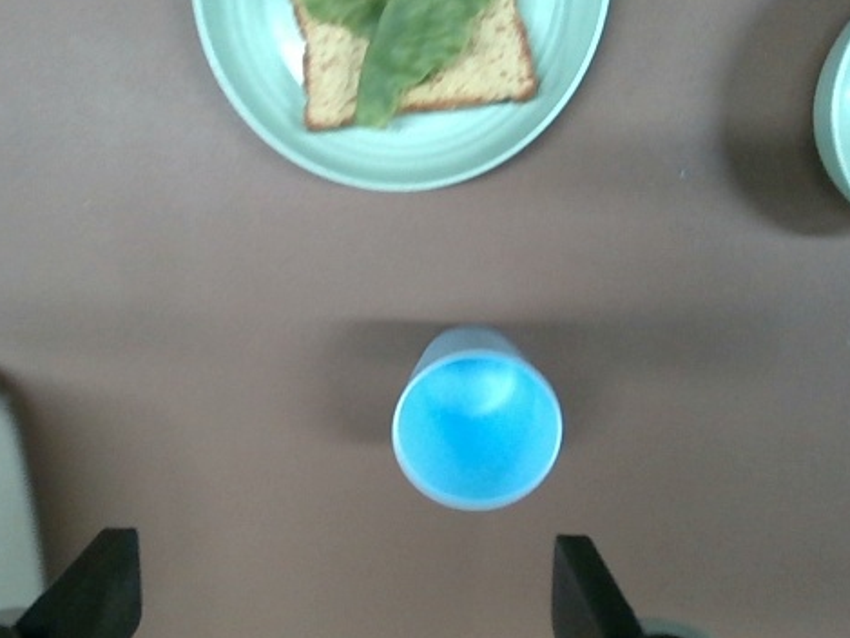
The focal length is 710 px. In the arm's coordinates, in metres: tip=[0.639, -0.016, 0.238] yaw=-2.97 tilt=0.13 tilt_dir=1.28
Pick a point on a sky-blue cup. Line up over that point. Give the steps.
Sky-blue cup: at (477, 417)
Spot straight below the gripper: (398, 329)
Gap right in the picture ≈ 0.045 m
Gap up in the picture ≈ -0.052 m
Picture right, in the arm's axes = (cos(yaw), sin(yaw)) = (cos(-2.97), sin(-2.97)) = (-0.985, -0.171)
Picture up, in the arm's axes = (-sin(yaw), cos(yaw)) = (0.171, -0.985)
Move = gap right × picture right + gap up × picture up = 0.045 × (-0.985, -0.171) + (-0.052) × (0.171, -0.985) = (-0.053, 0.044) m
New position = tip + move = (0.639, -0.016) + (-0.053, 0.044) = (0.586, 0.028) m
Distance to move = √((-0.053)² + 0.044²) = 0.069 m
Lined up before moving (within 0.02 m)? 0.069 ≥ 0.02, so no
